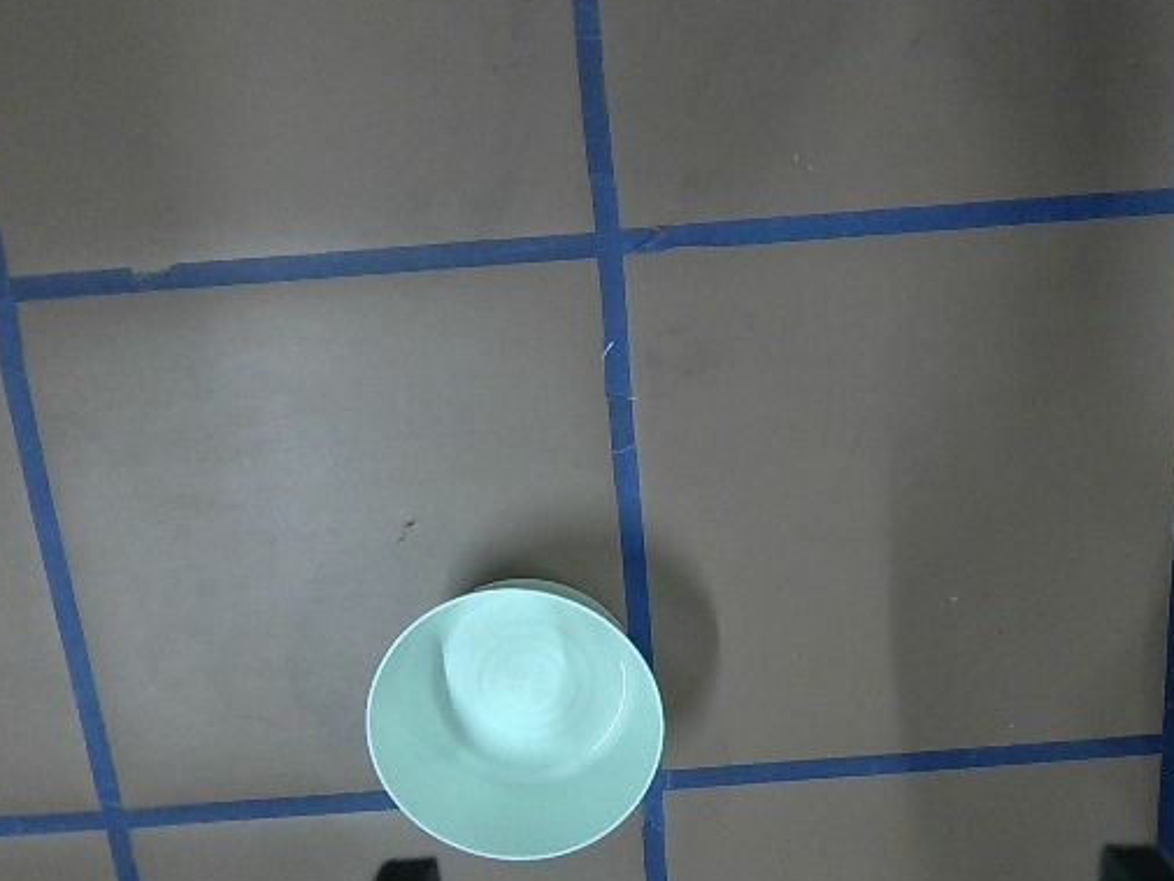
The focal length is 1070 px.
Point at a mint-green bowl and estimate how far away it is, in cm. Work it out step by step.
Location: (517, 707)
Endpoints: (461, 599), (569, 851)
Apparent span = sqrt((569 - 461)^2 + (851 - 599)^2) = 274 px
Physical span ≈ 11.5 cm
Depth = focal length * physical span / apparent span = 1070 * 11.5 / 274 = 44.9 cm
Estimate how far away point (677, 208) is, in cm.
42.4
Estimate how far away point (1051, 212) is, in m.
0.427
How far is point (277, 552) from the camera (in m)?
0.457
